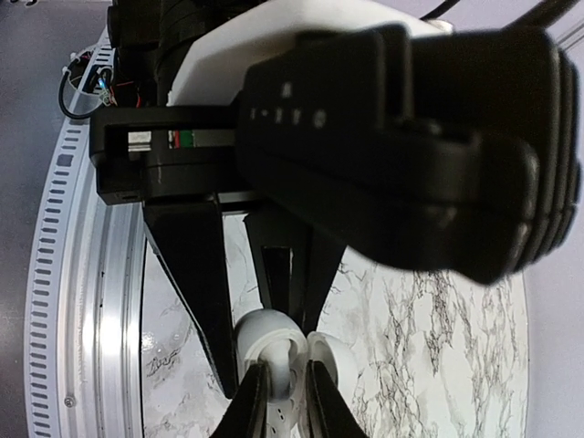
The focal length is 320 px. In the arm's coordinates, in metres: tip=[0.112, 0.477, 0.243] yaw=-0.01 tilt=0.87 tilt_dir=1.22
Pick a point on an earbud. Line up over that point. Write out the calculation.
Earbud: at (283, 383)
Spot straight below the gripper: (202, 343)
Gap right in the image ≈ -0.001 m
Gap up in the image ≈ -0.003 m
Image right, in the arm's axes = (cos(yaw), sin(yaw)) = (cos(-0.01), sin(-0.01)) = (1.000, -0.010)
Image up, in the arm's axes = (-sin(yaw), cos(yaw)) = (0.010, 1.000)
Move = gap right × image right + gap up × image up = -0.001 × (1.000, -0.010) + (-0.003) × (0.010, 1.000) = (-0.001, -0.003) m
Goal = tip + move = (0.112, 0.477) + (-0.001, -0.003) = (0.111, 0.474) m
Length of the move = √((-0.001)² + (-0.003)²) = 0.003 m
Lined up before moving (within 0.02 m)? 0.003 < 0.02, so yes
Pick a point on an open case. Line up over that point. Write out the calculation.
Open case: at (260, 333)
Spot straight below the gripper: (202, 343)
Gap right in the image ≈ -0.009 m (measured in the arm's xy plane; from this camera angle, the point appears right of the landing spot)
Gap up in the image ≈ 0.015 m
Image right, in the arm's axes = (cos(yaw), sin(yaw)) = (cos(-0.01), sin(-0.01)) = (1.000, -0.010)
Image up, in the arm's axes = (-sin(yaw), cos(yaw)) = (0.010, 1.000)
Move = gap right × image right + gap up × image up = -0.009 × (1.000, -0.010) + 0.015 × (0.010, 1.000) = (-0.009, 0.015) m
Goal = tip + move = (0.112, 0.477) + (-0.009, 0.015) = (0.103, 0.492) m
Length of the move = √((-0.009)² + 0.015²) = 0.017 m
Lined up before moving (within 0.02 m)? 0.017 < 0.02, so yes
